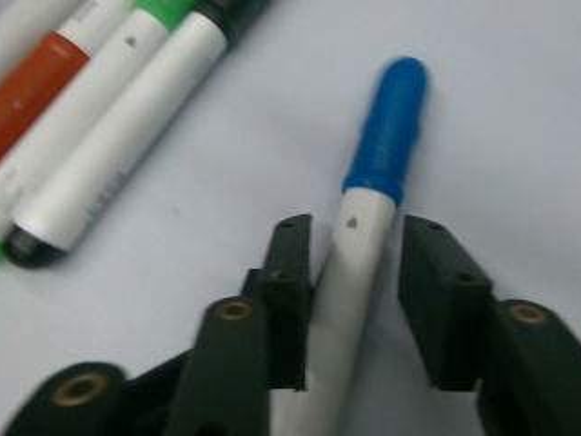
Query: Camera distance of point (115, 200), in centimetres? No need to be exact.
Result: 13 centimetres
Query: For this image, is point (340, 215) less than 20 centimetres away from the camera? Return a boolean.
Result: true
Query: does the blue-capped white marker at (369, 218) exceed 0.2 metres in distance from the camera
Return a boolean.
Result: false
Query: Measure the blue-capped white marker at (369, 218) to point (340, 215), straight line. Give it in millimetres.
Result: 8 millimetres
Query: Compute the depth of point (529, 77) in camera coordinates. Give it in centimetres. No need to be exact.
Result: 13 centimetres
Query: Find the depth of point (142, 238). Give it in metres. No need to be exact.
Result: 0.12 metres
